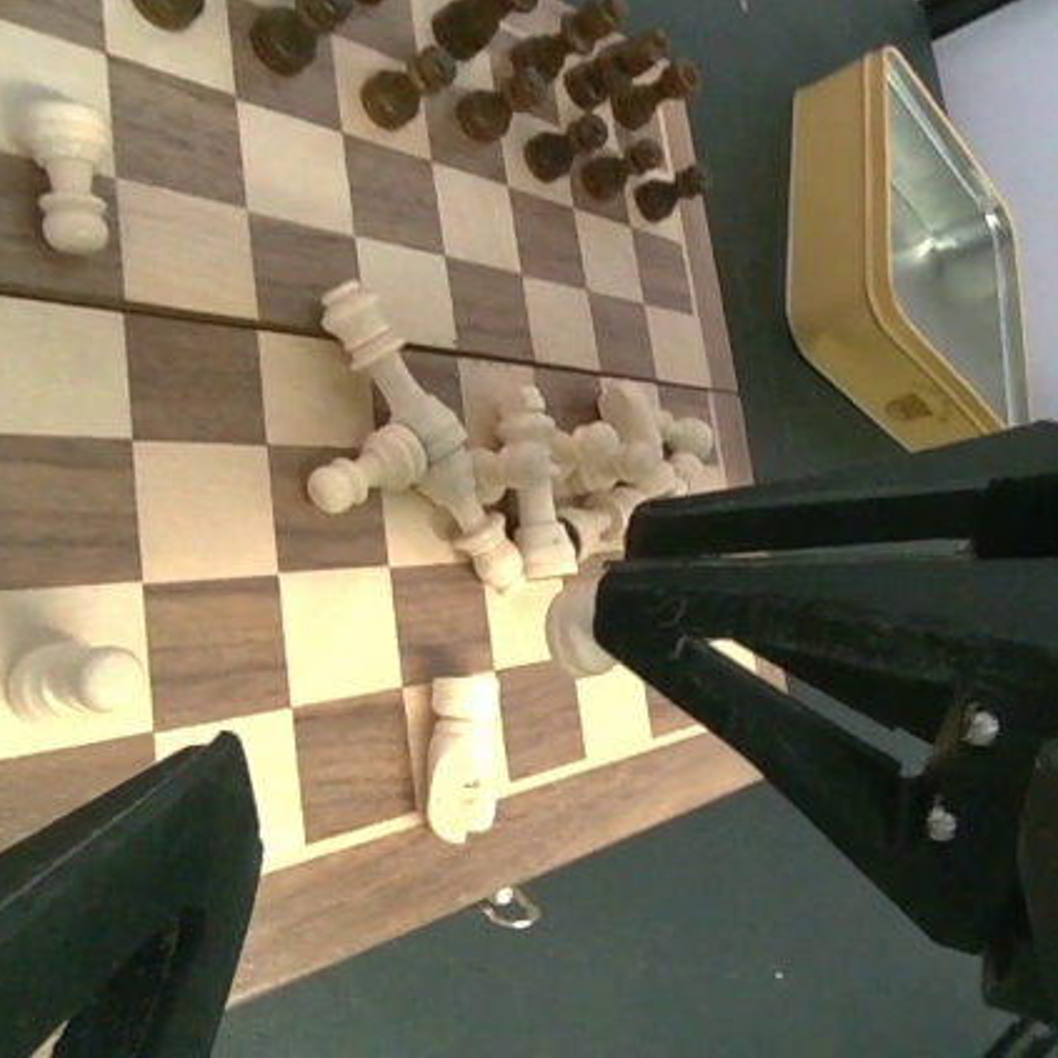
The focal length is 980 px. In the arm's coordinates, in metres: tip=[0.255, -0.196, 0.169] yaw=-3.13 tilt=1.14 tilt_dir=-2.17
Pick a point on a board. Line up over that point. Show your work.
Board: pixel (258, 193)
Where the gripper would land: (59, 825)
Offset right in the picture ~ 0.013 m
Offset up in the picture ~ 0.145 m
Picture right, in the arm's axes = (cos(yaw), sin(yaw)) = (cos(-3.13), sin(-3.13)) = (-1.000, -0.012)
Picture up, in the arm's axes = (-sin(yaw), cos(yaw)) = (0.012, -1.000)
Move = offset right * picture right + offset up * picture up = 0.013 * (-1.000, -0.012) + 0.145 * (0.012, -1.000) = (-0.011, -0.145) m
Target = tip + move = (0.255, -0.196) + (-0.011, -0.145) = (0.244, -0.341) m
Distance to move = sqrt((-0.011)**2 + (-0.145)**2) = 0.145 m
Lined up before moving (within 0.02 m)? 0.145 >= 0.02, so no
